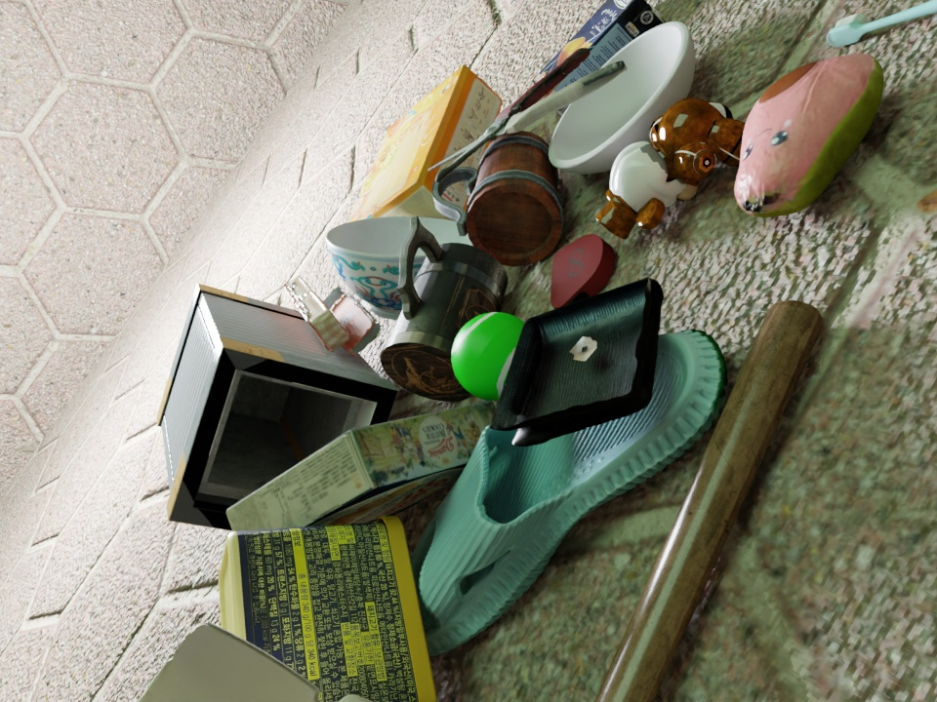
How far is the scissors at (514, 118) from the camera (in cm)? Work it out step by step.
Opposite edges: (429, 171), (611, 62)
Real span across the view: about 18.4 cm
Apparent span = sqrt((611 - 429)^2 + (171 - 62)^2) = 212 px
Focal length: about 900 px
Distance = focal length * real span / apparent span = 900 * 18.4 / 212 = 78.1 cm
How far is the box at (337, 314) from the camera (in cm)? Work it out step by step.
Opposite edges: (294, 277), (357, 353)
Real span across the view: about 9.1 cm
Apparent span = sqrt((357 - 294)^2 + (353 - 277)^2) = 99 px
Distance = focal length * real span / apparent span = 900 * 9.1 / 99 = 82.7 cm
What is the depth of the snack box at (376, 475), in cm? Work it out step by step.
Opposite edges: (228, 509), (471, 454)
Real span across the view: about 17.3 cm
Apparent span = sqrt((471 - 228)^2 + (509 - 454)^2) = 249 px
Distance = focal length * real span / apparent span = 900 * 17.3 / 249 = 62.5 cm
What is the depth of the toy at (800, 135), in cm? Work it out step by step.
Opposite edges: (869, 54), (746, 213)
Real span across the view: about 11.9 cm
Apparent span = sqrt((869 - 746)^2 + (213 - 54)^2) = 201 px
Distance = focal length * real span / apparent span = 900 * 11.9 / 201 = 53.3 cm
